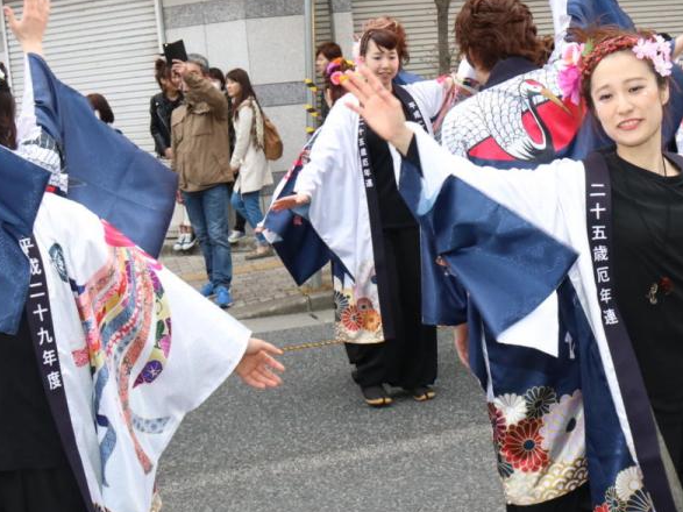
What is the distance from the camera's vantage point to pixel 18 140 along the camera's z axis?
137 inches

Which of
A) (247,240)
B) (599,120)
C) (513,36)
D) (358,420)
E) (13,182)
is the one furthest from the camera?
(247,240)

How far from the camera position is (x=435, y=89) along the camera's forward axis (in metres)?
6.07

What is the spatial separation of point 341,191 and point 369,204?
6.1 inches

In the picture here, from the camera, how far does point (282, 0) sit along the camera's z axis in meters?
13.4

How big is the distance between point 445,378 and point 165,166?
3300mm

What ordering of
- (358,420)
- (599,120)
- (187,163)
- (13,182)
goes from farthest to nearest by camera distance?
(187,163), (358,420), (599,120), (13,182)

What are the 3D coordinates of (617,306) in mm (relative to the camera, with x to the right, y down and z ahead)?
(666, 123, 3065)

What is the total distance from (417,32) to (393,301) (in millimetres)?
8438

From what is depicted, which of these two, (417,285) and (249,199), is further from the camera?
(249,199)

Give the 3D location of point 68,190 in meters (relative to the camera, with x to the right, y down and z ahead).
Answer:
(-0.75, -0.18, 3.64)

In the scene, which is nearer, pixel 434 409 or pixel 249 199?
pixel 434 409

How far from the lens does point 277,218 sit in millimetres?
6482

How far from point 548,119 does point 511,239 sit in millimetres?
1036

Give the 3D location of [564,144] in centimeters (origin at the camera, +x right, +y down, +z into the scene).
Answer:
(71, -35, 403)

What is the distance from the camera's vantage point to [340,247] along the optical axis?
636 cm

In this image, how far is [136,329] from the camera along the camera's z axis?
3.03m

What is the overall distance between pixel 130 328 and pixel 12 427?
36cm

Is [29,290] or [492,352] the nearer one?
[29,290]

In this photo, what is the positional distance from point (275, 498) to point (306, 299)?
417 centimetres

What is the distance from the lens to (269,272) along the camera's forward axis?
34.4ft

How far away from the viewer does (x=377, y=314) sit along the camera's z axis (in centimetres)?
629

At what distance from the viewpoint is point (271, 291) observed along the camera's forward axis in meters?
9.59
